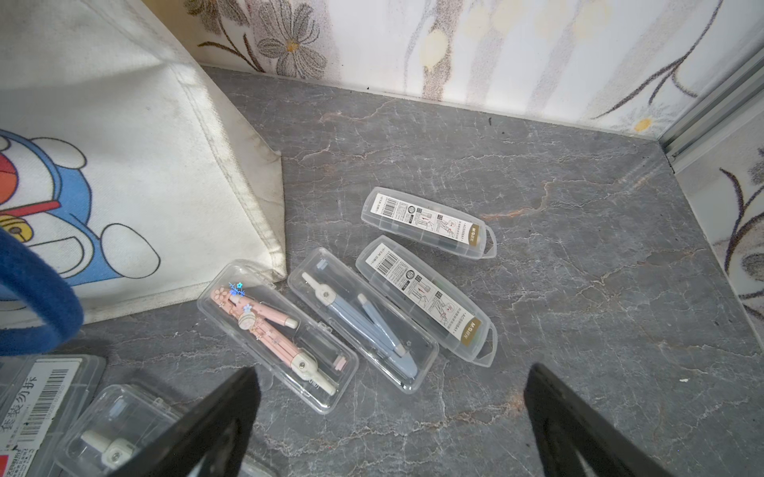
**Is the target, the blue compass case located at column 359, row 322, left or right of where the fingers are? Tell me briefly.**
Should be left.

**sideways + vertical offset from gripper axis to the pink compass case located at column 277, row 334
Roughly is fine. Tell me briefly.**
Move 9 cm left and 8 cm down.

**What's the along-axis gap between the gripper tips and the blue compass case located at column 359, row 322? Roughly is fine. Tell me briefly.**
Around 11 cm forward.

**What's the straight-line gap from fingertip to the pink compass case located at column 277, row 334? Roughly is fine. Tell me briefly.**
16 cm in a straight line.

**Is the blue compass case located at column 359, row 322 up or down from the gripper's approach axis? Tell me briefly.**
Shift down.

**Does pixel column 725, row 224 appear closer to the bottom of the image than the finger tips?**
No.

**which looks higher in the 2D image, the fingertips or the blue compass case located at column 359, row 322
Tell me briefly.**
The blue compass case located at column 359, row 322 is higher in the 2D image.

